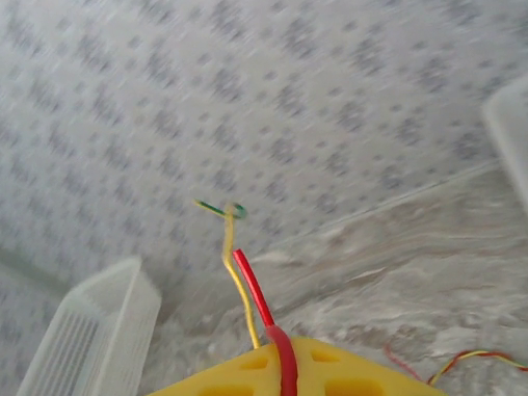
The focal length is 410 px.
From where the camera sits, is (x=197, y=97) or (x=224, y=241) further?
(x=224, y=241)

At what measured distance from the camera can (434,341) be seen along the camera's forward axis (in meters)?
0.456

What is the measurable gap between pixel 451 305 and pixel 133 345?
0.548 m

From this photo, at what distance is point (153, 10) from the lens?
48.6 cm

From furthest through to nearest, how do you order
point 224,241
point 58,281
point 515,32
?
point 58,281 > point 224,241 > point 515,32

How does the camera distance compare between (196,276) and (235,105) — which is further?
(196,276)

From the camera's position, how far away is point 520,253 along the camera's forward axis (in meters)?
0.455

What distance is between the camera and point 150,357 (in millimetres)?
773

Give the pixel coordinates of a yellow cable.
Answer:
[227, 258]

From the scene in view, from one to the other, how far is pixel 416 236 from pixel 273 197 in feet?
0.780

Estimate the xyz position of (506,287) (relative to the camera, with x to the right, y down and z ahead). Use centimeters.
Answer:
(27.5, 10.1, 44.2)

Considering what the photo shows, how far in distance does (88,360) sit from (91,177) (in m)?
0.434

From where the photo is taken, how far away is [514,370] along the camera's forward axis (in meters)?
0.387

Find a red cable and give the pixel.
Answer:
(285,373)

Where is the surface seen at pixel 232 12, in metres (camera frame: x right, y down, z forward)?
(-0.036, -0.216, 0.475)

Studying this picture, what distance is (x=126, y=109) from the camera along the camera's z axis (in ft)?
1.937

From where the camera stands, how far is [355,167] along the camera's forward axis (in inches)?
24.34

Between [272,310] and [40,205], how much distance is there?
0.471 meters

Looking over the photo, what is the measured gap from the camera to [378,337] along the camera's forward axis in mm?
504
